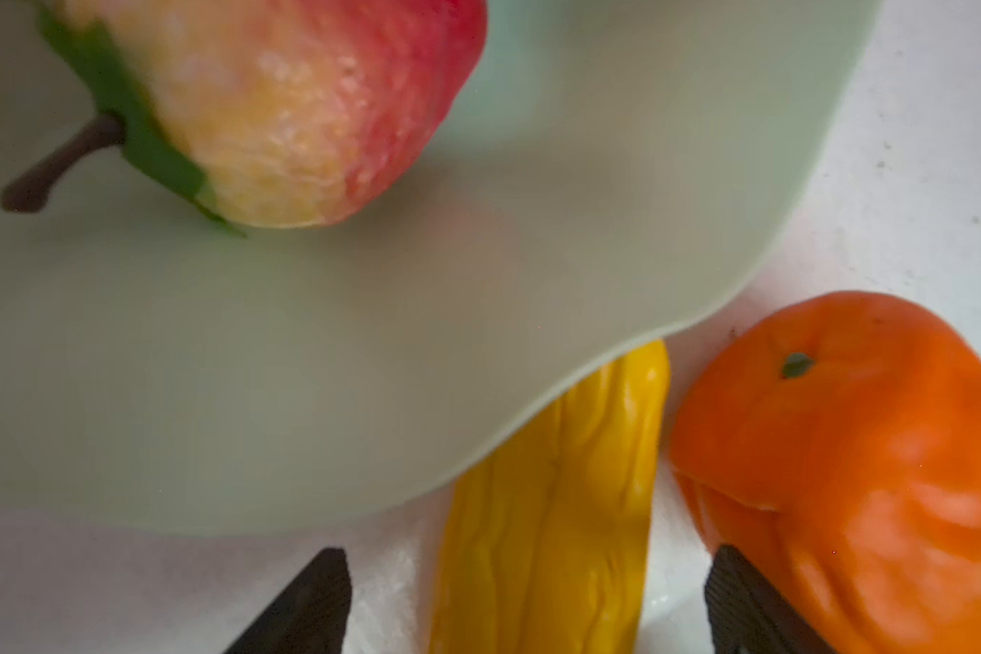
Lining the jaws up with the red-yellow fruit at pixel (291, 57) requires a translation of 3 cm to the left and 9 cm up.
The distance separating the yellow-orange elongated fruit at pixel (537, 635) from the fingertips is 1 cm.
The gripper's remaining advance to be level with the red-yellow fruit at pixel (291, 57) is 2 cm.
